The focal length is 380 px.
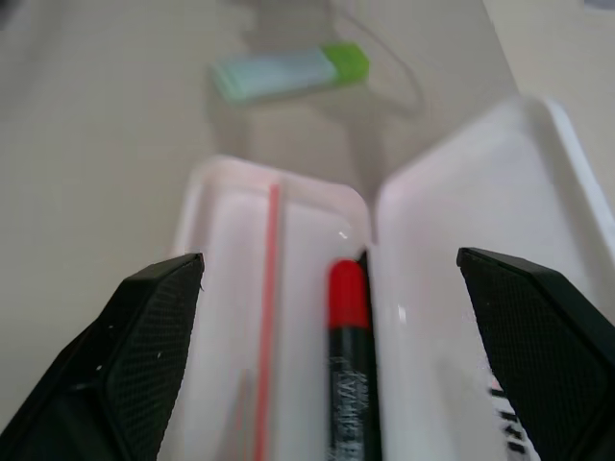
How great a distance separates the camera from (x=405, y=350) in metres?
0.158

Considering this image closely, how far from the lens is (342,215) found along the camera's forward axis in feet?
0.657

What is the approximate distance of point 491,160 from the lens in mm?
141

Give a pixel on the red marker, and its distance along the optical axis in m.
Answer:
(346, 307), 0.165 m

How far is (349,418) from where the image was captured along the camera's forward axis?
14.2 cm

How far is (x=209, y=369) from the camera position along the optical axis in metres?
0.145

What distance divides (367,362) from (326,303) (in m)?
0.035

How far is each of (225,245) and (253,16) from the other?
17.7cm

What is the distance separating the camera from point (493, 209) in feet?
0.449

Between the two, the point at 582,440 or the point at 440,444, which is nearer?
the point at 582,440

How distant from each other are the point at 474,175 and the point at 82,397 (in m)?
0.143

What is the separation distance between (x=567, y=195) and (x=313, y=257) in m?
0.107

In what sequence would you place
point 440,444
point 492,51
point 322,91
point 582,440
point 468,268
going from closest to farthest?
point 582,440
point 468,268
point 440,444
point 322,91
point 492,51

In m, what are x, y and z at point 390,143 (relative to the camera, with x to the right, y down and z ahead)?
(0.058, -0.058, 0.253)

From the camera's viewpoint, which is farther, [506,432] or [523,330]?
[506,432]

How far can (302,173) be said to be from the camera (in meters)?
0.212

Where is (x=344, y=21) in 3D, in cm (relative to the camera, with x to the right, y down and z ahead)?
(3.2, -16.6, 29.8)

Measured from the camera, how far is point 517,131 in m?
0.136
